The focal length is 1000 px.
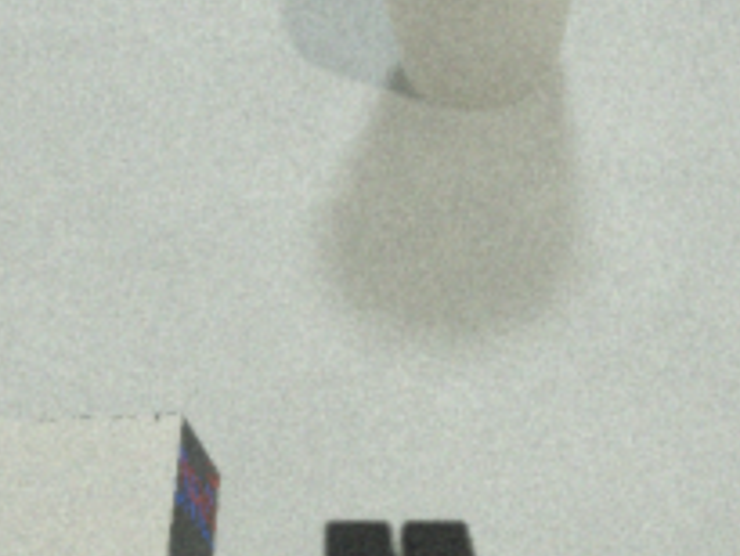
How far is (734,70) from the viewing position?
1.062 feet

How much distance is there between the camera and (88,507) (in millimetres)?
223

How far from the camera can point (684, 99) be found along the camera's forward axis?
32.0 centimetres

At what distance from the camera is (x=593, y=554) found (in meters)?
0.245

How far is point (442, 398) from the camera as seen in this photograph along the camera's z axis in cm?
27.2

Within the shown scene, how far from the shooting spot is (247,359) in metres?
0.286

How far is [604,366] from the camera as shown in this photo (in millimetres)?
272
